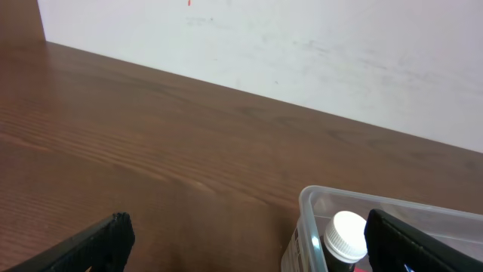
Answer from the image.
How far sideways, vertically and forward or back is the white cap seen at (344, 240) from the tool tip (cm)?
right by 6.7; down by 5.9; forward by 4.3
